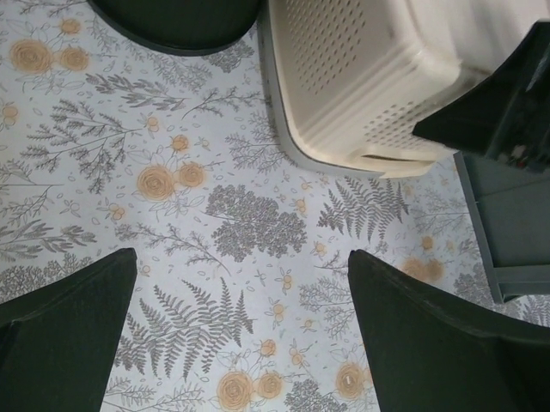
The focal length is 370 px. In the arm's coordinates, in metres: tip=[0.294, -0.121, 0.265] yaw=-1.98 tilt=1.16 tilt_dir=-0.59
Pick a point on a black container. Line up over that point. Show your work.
Black container: at (181, 27)
Where the gripper would land: (154, 285)
Gap right in the picture ~ 0.007 m
Gap up in the picture ~ 0.285 m
Picture right, in the arm's axes = (cos(yaw), sin(yaw)) = (cos(-1.98), sin(-1.98)) = (-0.398, -0.917)
Picture up, in the arm's axes = (-sin(yaw), cos(yaw)) = (0.917, -0.398)
Move = gap right * picture right + gap up * picture up = 0.007 * (-0.398, -0.917) + 0.285 * (0.917, -0.398) = (0.259, -0.120) m
Target = tip + move = (0.294, -0.121) + (0.259, -0.120) = (0.553, -0.241) m
Distance to move = sqrt(0.259**2 + (-0.120)**2) = 0.285 m
Lined up before moving (within 0.02 m)? 0.285 >= 0.02, so no
